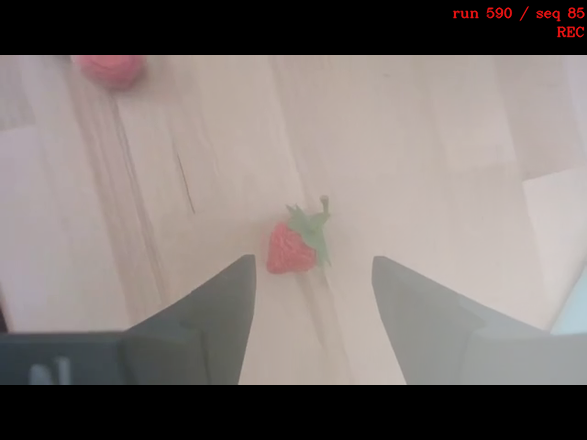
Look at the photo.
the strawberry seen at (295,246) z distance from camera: 15.8 centimetres
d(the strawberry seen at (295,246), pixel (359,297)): 5.6 centimetres
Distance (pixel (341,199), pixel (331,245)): 2.9 centimetres
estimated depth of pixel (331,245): 18.1 centimetres
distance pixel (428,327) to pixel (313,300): 10.8 centimetres
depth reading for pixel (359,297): 18.0 centimetres
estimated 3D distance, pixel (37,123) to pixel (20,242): 7.0 centimetres
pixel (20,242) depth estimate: 16.9 centimetres
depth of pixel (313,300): 17.8 centimetres
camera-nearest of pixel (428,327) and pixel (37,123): pixel (428,327)
